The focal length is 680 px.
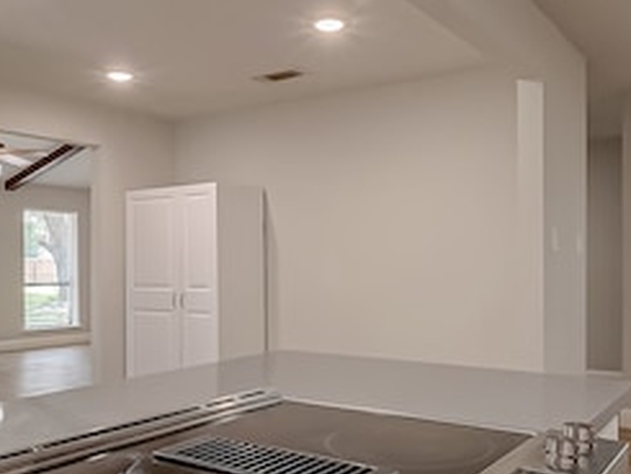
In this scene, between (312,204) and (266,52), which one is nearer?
(266,52)

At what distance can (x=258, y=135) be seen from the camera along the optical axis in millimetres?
5149

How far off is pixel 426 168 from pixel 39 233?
741 cm

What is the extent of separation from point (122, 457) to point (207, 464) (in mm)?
169

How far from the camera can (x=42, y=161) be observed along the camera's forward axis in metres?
8.48

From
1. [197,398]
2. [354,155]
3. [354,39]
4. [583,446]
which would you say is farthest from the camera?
[354,155]

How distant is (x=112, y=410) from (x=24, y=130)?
3.68 m

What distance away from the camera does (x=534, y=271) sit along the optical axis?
3262mm

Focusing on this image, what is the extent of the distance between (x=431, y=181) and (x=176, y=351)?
84.6 inches

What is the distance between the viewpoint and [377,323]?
4.48m

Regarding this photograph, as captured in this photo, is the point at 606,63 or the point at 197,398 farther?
the point at 606,63

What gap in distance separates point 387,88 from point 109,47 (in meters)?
1.76

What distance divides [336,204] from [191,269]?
43.3 inches

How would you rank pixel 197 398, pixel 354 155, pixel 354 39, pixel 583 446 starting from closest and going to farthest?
pixel 583 446 → pixel 197 398 → pixel 354 39 → pixel 354 155

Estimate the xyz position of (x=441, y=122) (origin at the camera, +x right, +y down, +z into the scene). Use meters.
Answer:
(0.80, -0.71, 4.27)

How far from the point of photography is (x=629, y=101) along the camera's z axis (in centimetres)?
479

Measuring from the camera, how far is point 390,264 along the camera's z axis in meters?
4.46

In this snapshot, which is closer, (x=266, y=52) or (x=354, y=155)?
(x=266, y=52)

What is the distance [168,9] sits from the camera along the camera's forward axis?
3.23 metres

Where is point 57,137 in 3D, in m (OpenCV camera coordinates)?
(-1.80, -0.69, 4.88)

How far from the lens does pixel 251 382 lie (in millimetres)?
1775

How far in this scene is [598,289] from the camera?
6.48 m

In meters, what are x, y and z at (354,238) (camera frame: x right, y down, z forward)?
(0.28, 0.01, 4.64)
